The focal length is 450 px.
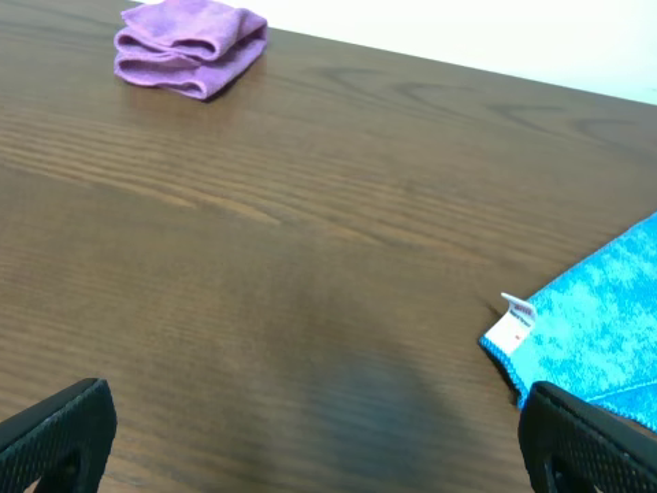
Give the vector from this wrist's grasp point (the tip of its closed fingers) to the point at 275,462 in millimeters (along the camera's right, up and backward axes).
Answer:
(-21, -69, -116)

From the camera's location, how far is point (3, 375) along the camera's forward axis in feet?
0.71

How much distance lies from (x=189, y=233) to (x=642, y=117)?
0.56 metres

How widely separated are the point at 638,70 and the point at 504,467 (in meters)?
0.57

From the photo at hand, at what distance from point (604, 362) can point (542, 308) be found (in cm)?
4.7

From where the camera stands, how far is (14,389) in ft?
0.70

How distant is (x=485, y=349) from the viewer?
0.28m

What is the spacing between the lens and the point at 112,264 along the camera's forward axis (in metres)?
0.27

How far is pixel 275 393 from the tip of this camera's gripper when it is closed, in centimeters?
14.8

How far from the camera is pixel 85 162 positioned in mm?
333

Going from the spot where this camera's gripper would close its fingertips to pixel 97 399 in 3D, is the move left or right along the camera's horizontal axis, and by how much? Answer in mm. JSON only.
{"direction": "left", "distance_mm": 43}

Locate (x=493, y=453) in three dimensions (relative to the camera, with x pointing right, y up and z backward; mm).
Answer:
(85, -108, -232)

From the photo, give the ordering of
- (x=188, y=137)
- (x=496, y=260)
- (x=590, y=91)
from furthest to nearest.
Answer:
(x=590, y=91) > (x=188, y=137) > (x=496, y=260)

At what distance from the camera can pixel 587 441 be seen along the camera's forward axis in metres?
0.07

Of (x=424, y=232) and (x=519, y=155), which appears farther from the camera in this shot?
(x=519, y=155)

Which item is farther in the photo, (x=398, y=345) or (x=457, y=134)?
(x=457, y=134)

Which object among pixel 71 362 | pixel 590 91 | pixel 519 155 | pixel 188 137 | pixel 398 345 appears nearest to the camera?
pixel 71 362

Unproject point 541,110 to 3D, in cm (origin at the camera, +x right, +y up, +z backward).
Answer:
(24.5, 15.7, -51.9)

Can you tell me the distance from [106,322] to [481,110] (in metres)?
0.43

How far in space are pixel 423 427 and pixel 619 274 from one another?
0.20 meters

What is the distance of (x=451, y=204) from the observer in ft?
1.21

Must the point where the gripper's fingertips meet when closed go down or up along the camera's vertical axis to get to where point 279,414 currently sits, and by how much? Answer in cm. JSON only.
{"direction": "down", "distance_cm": 5.2}

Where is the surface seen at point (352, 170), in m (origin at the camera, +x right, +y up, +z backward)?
(0.020, 0.065, -0.381)

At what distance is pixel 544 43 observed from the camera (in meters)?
0.56

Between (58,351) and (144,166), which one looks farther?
(144,166)

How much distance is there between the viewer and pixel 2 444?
0.206ft

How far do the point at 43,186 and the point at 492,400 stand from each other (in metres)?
0.33
